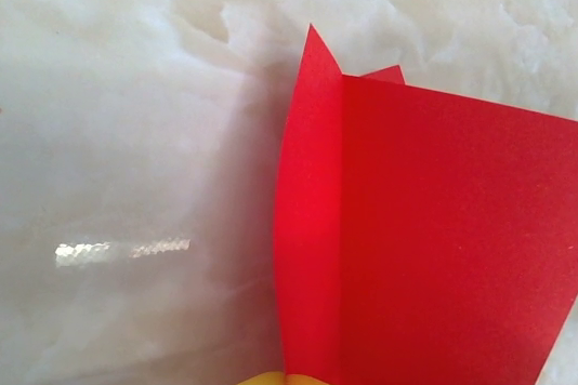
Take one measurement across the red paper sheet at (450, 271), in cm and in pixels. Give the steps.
Actual size ≈ 7.1 cm
Edge pixels: (276, 213), (569, 311)
Size in pixels = sqrt((569 - 276)^2 + (311 - 213)^2) = 309 px
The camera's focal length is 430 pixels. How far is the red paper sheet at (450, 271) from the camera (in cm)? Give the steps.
Distance = focal length * actual size / size in pixels = 430 * 7.1 / 309 = 9.9 cm
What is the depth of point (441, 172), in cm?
10.2
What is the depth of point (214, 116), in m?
0.102
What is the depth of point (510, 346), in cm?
10.1
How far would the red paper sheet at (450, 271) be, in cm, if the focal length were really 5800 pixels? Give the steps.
Distance = focal length * actual size / size in pixels = 5800 * 7.1 / 309 = 133.3 cm
